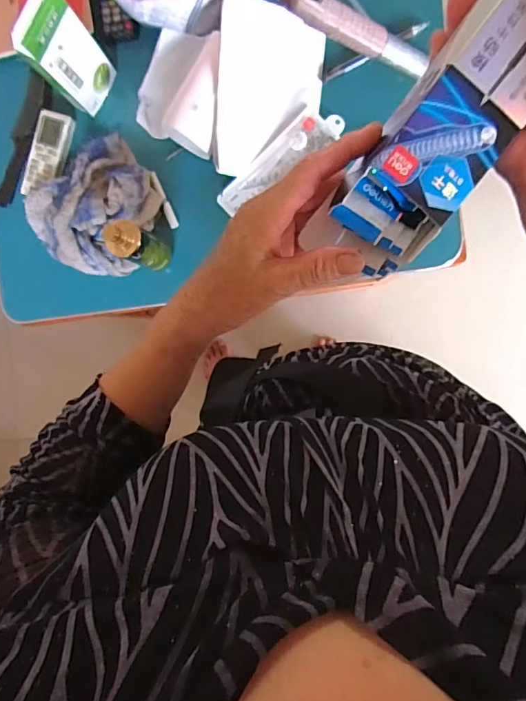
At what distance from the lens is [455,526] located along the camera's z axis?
0.197m

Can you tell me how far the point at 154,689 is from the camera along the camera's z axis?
0.515ft

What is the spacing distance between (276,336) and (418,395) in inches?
38.39

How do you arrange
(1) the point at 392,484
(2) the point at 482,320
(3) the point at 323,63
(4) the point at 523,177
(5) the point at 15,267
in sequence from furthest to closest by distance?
(2) the point at 482,320
(5) the point at 15,267
(3) the point at 323,63
(4) the point at 523,177
(1) the point at 392,484

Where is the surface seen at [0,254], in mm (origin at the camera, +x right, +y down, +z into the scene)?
(-403, -147, 686)

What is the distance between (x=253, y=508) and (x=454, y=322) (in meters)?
1.107

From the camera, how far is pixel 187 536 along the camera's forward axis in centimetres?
20.9

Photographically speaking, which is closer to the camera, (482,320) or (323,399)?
(323,399)

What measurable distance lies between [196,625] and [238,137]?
1.899 ft

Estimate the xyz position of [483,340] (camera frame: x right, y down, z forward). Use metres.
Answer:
(0.546, -0.022, 1.164)

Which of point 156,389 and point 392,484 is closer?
point 392,484

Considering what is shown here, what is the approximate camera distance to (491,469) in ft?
0.718

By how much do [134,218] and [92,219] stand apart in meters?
0.057

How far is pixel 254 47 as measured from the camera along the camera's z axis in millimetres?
592

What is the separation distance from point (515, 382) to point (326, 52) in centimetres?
87.2

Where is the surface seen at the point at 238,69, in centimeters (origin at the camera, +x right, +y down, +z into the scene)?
(-3.3, -35.8, 59.1)

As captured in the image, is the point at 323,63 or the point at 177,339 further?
the point at 323,63

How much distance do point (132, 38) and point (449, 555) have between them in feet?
2.412

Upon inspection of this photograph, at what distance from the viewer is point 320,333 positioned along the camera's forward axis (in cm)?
130.7

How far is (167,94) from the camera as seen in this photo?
648mm

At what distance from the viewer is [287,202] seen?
0.278 meters

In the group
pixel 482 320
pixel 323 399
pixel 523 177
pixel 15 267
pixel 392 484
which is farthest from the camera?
pixel 482 320

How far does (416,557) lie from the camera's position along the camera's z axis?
18.8cm
